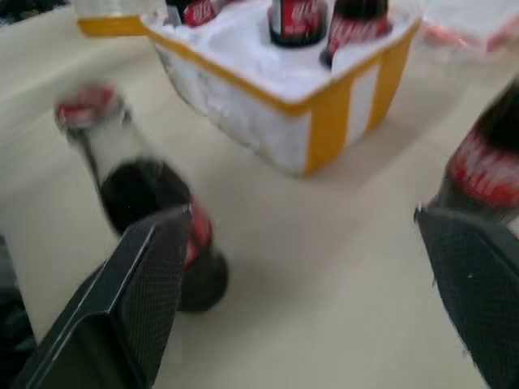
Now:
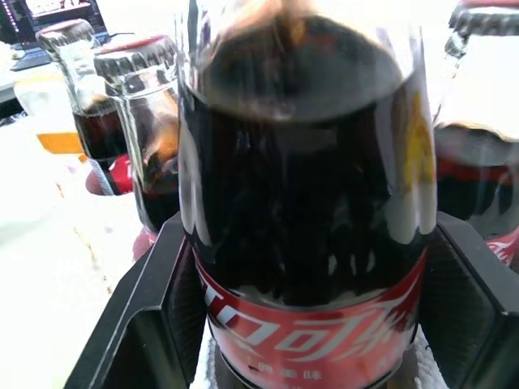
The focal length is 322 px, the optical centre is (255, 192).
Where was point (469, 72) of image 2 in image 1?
out of view
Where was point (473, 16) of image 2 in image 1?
out of view
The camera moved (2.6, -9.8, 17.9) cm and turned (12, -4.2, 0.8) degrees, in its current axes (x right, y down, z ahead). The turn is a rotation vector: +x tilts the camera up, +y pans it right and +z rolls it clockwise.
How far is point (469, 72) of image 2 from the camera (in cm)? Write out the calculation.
Same point in image 1: out of view, so can't triangulate
Depth ≈ 9.9 cm
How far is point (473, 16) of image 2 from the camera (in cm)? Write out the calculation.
Same point in image 1: out of view, so can't triangulate
Depth ≈ 9.6 cm
